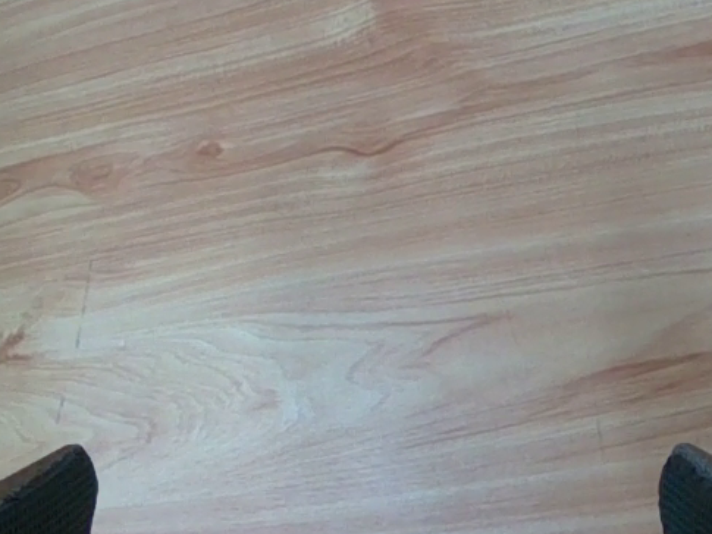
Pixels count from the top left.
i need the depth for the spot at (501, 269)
30.0 cm

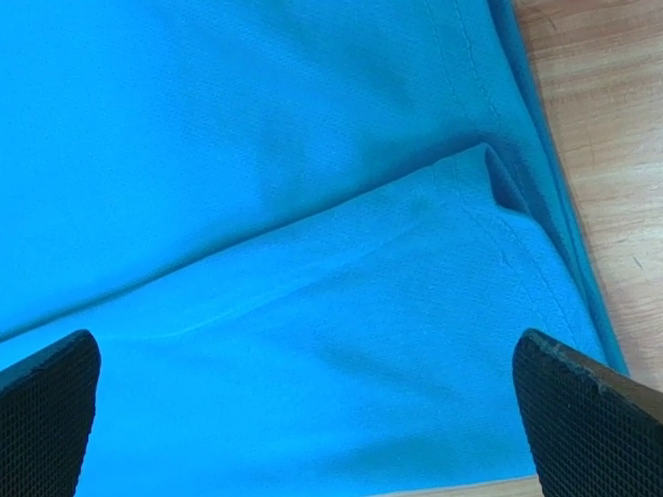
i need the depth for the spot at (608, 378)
11.0 cm

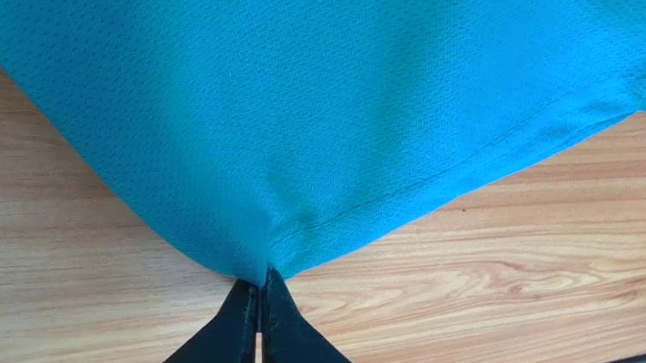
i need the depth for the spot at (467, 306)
20.3 cm

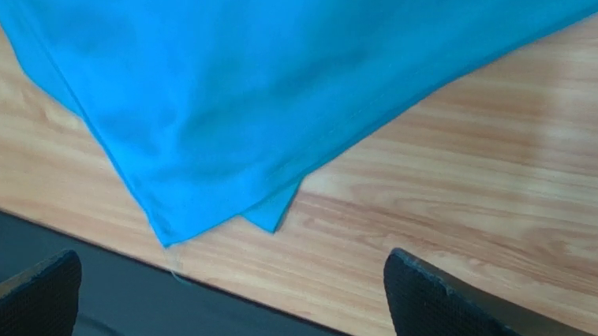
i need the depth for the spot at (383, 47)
22.3 cm

